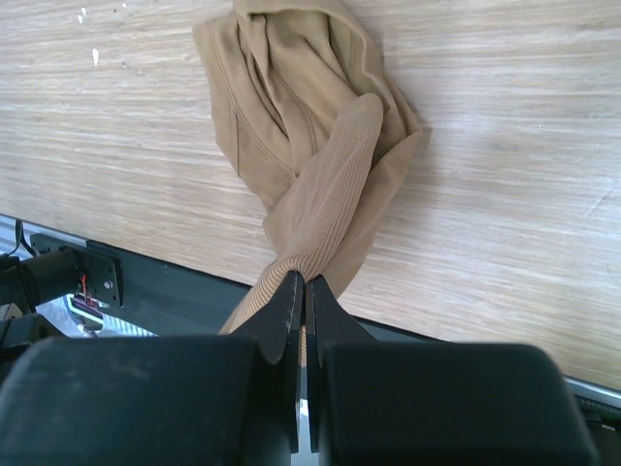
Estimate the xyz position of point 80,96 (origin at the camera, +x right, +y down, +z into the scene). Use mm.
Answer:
(-271, -159, 440)

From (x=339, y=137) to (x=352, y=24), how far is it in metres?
0.080

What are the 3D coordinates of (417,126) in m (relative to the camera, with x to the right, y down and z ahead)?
(0.073, -0.073, 0.262)

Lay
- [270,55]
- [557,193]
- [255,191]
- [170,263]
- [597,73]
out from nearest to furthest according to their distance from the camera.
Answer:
[597,73] → [557,193] → [270,55] → [255,191] → [170,263]

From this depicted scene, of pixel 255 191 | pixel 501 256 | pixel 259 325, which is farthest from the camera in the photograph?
pixel 255 191

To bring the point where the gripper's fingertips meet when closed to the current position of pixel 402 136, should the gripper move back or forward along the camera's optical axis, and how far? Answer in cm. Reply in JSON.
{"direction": "forward", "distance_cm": 11.2}

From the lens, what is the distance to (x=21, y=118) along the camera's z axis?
51.0 cm

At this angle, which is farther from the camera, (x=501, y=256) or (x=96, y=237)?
(x=96, y=237)

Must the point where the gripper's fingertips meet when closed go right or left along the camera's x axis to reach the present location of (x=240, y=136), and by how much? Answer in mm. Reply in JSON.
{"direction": "left", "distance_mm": 58}

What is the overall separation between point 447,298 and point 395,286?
4.2 cm

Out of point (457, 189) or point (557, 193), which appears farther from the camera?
point (457, 189)

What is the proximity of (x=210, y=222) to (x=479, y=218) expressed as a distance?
25.7 centimetres

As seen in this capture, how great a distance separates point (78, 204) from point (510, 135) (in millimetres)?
509

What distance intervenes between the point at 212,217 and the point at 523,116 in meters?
0.285

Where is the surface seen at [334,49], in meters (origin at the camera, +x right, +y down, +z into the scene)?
(0.016, -0.134, 0.276)

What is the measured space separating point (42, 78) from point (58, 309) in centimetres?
34.9

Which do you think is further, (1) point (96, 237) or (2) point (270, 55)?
(1) point (96, 237)

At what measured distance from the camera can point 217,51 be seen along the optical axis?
1.028 ft

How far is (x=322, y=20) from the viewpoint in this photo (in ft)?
0.875

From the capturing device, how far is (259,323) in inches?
3.53

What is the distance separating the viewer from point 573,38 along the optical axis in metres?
0.215

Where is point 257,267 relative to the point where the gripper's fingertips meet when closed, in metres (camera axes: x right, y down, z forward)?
(-0.051, 0.017, 0.229)

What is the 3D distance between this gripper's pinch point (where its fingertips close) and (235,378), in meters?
0.115

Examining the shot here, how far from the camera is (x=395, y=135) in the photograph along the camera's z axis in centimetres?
26.2

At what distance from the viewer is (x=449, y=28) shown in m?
0.244

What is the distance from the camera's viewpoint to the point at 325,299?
0.108m

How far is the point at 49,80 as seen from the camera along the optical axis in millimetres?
458
